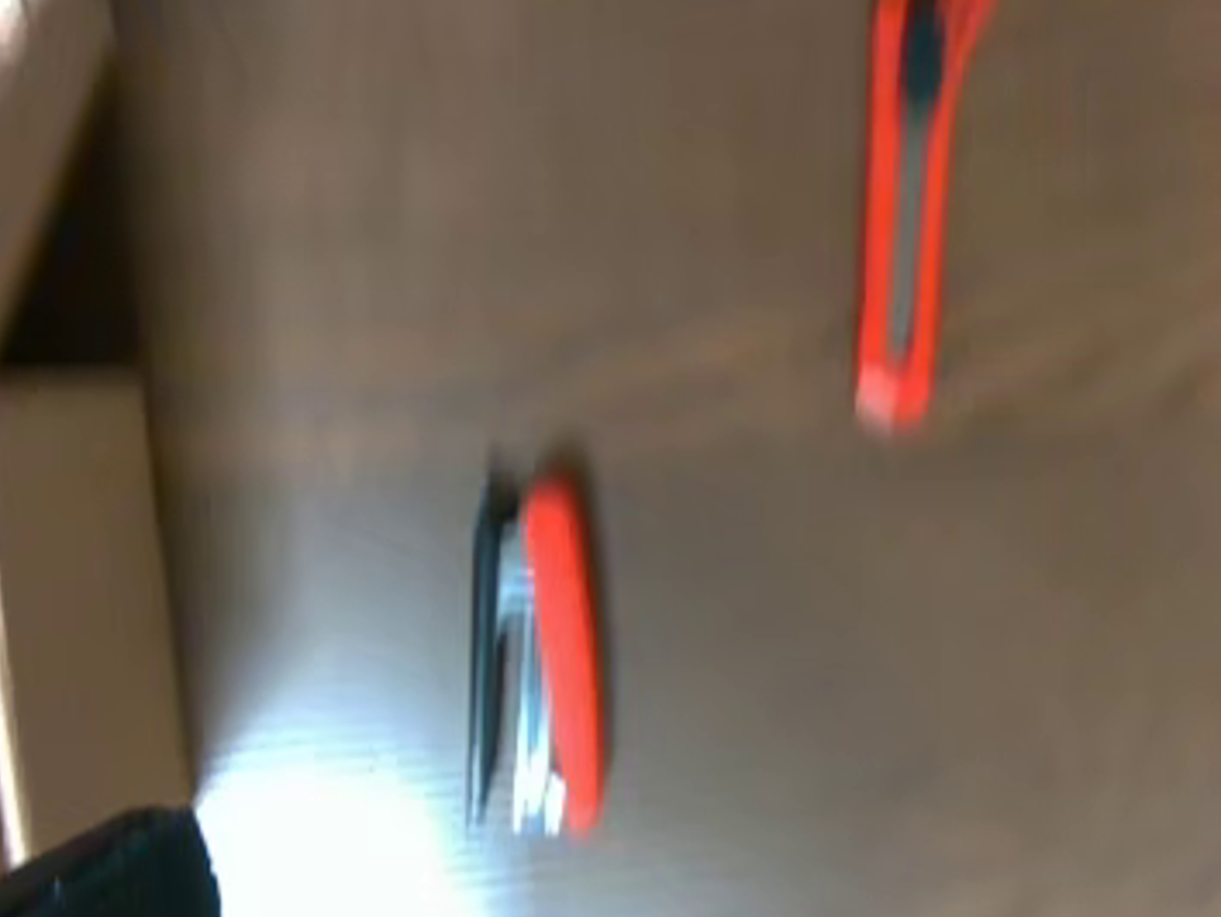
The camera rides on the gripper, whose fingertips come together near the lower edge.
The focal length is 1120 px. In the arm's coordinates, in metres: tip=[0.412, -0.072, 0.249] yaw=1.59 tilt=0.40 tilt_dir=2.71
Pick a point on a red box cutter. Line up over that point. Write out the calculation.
Red box cutter: pixel (536, 639)
Spot straight below the gripper: (600, 529)
Offset right in the image ≈ -0.020 m
Offset up in the image ≈ -0.031 m
Image right, in the arm's axes = (cos(yaw), sin(yaw)) = (cos(1.59), sin(1.59)) = (-0.019, 1.000)
Image up, in the arm's axes = (-sin(yaw), cos(yaw)) = (-1.000, -0.019)
Move = offset right × image right + offset up × image up = -0.020 × (-0.019, 1.000) + (-0.031) × (-1.000, -0.019) = (0.031, -0.019) m
Goal = tip + move = (0.412, -0.072) + (0.031, -0.019) = (0.443, -0.091) m
Distance to move = √(0.031² + (-0.019)²) = 0.036 m
Lined up to begin with (within 0.02 m)? 0.036 ≥ 0.02, so no
